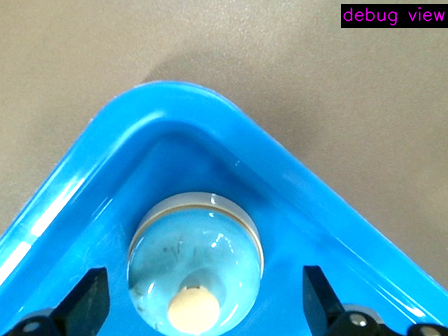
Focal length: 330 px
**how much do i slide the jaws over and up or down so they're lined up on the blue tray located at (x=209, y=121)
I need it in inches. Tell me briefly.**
0.2in right and 3.0in up in the end effector's frame.

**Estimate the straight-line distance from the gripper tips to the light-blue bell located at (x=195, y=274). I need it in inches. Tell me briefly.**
About 1.4in.

